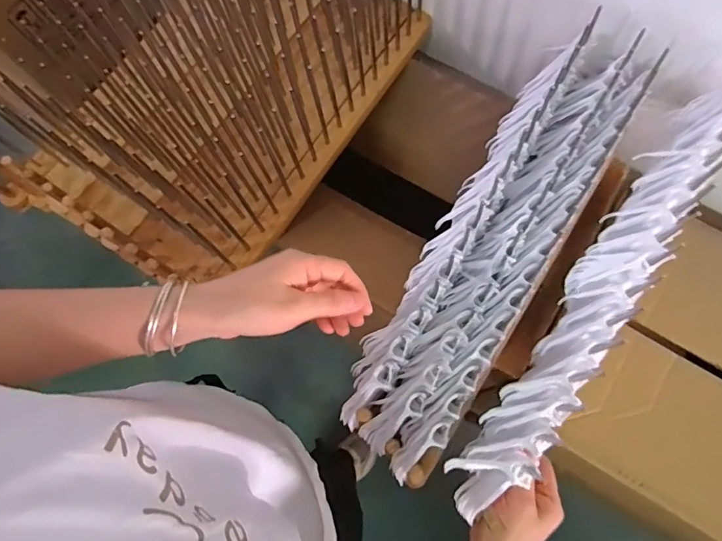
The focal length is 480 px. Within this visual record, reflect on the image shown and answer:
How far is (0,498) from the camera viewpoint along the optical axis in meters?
0.196

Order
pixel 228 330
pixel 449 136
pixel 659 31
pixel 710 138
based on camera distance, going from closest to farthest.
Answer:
pixel 228 330
pixel 710 138
pixel 659 31
pixel 449 136

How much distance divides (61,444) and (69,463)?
1.3cm

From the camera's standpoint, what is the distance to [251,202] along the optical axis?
58.8cm

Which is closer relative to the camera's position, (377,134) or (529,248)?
(529,248)

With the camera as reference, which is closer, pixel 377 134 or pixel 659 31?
pixel 659 31

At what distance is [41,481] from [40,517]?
0.017 metres

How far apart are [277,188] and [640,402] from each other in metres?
0.482

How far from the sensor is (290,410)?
4.403ft

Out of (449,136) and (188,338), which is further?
(449,136)

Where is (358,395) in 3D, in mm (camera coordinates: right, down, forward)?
(-2, 115, 435)

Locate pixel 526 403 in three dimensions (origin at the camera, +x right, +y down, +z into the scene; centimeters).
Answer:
(13.4, 10.8, 37.8)

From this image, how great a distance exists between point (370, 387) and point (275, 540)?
14.9cm

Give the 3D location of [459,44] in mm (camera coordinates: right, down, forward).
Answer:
(139, -319, 668)

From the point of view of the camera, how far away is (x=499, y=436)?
1.264ft

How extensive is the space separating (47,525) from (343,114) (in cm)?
52.5

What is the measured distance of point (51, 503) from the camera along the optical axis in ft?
0.685

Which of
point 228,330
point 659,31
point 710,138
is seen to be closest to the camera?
point 228,330

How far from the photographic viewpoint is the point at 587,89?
50.9 centimetres

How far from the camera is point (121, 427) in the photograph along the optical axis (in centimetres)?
27.7

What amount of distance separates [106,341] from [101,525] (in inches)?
6.21

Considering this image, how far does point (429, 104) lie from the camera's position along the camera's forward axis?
0.668 metres

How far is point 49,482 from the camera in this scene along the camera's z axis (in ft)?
0.707
